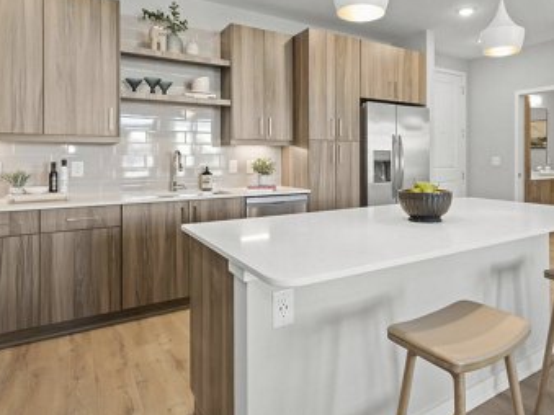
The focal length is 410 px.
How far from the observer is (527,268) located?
2.16 metres

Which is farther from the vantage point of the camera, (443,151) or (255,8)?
(443,151)

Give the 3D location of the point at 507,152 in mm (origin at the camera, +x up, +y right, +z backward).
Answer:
(729, 3104, -5021)

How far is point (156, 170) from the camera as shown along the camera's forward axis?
3.81 metres

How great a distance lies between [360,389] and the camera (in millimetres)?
1673

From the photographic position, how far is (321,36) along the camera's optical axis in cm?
374

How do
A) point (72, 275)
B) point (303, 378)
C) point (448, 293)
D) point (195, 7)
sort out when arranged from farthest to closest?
point (195, 7)
point (72, 275)
point (448, 293)
point (303, 378)

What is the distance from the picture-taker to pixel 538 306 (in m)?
2.23

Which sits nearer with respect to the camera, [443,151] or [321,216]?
[321,216]

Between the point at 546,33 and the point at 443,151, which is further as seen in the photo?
the point at 443,151

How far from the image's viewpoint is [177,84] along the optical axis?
3.78m

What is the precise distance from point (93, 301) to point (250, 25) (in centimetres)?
279

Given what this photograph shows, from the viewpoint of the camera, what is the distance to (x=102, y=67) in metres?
3.25

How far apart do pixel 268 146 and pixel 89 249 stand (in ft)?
6.07

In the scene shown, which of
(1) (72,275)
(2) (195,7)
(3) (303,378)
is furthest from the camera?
(2) (195,7)

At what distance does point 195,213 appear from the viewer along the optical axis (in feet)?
11.2

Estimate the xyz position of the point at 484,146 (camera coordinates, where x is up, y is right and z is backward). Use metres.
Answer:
(0.87, 2.97, -5.37)

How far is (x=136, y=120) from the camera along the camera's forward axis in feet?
12.1

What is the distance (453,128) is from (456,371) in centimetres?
507

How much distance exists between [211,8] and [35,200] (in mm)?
2190

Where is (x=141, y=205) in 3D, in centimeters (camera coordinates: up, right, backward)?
(4, -95, -323)

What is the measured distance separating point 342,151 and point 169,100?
1.62 meters

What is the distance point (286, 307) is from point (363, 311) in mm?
425
